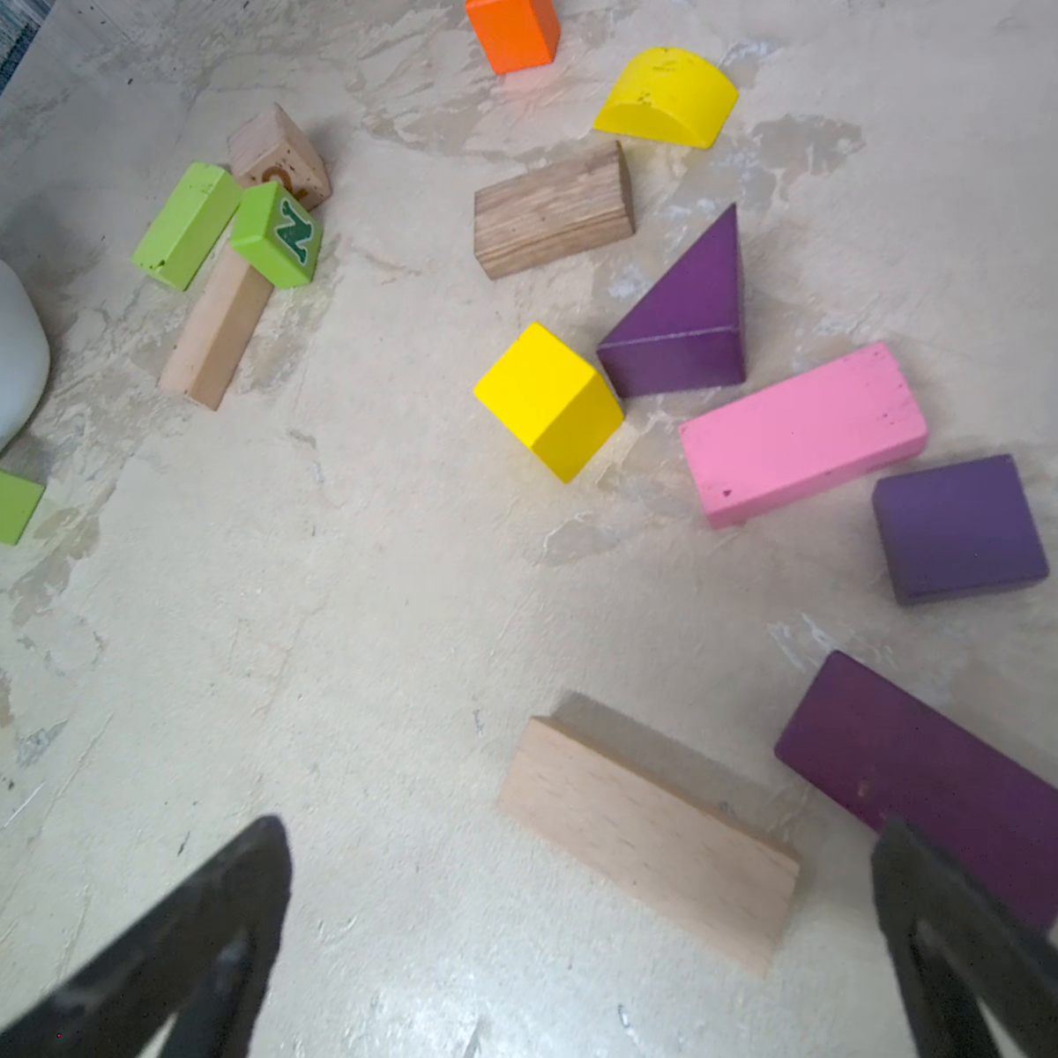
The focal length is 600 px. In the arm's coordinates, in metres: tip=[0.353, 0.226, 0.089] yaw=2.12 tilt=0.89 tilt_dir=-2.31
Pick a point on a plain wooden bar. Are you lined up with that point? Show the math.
Plain wooden bar: at (666, 846)
Spot straight below the gripper: (665, 833)
Offset right in the image ≈ 0.000 m
Offset up in the image ≈ -0.002 m
Image right, in the arm's axes = (cos(yaw), sin(yaw)) = (cos(2.12), sin(2.12)) = (-0.522, 0.853)
Image up, in the arm's axes = (-sin(yaw), cos(yaw)) = (-0.853, -0.522)
Move = offset right × image right + offset up × image up = 0.000 × (-0.522, 0.853) + (-0.002) × (-0.853, -0.522) = (0.002, 0.001) m
Goal = tip + move = (0.353, 0.226) + (0.002, 0.001) = (0.355, 0.227) m
Length of the move = √(0.002² + 0.001²) = 0.002 m
Lined up (within 0.02 m)? 0.002 < 0.02, so yes
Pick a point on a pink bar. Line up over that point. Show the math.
Pink bar: at (824, 428)
Spot straight below the gripper: (665, 833)
Offset right in the image ≈ 0.050 m
Offset up in the image ≈ 0.097 m
Image right, in the arm's axes = (cos(yaw), sin(yaw)) = (cos(2.12), sin(2.12)) = (-0.522, 0.853)
Image up, in the arm's axes = (-sin(yaw), cos(yaw)) = (-0.853, -0.522)
Move = offset right × image right + offset up × image up = 0.050 × (-0.522, 0.853) + 0.097 × (-0.853, -0.522) = (-0.109, -0.008) m
Goal = tip + move = (0.353, 0.226) + (-0.109, -0.008) = (0.244, 0.218) m
Length of the move = √((-0.109)² + (-0.008)²) = 0.109 m
Lined up to begin with (within 0.02 m)? 0.109 ≥ 0.02, so no
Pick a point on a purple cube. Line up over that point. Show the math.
Purple cube: at (959, 538)
Spot straight below the gripper: (665, 833)
Offset right in the image ≈ 0.077 m
Offset up in the image ≈ 0.064 m
Image right, in the arm's axes = (cos(yaw), sin(yaw)) = (cos(2.12), sin(2.12)) = (-0.522, 0.853)
Image up, in the arm's axes = (-sin(yaw), cos(yaw)) = (-0.853, -0.522)
Move = offset right × image right + offset up × image up = 0.077 × (-0.522, 0.853) + 0.064 × (-0.853, -0.522) = (-0.095, 0.032) m
Goal = tip + move = (0.353, 0.226) + (-0.095, 0.032) = (0.258, 0.258) m
Length of the move = √((-0.095)² + 0.032²) = 0.100 m
Lined up to begin with (within 0.02 m)? 0.100 ≥ 0.02, so no
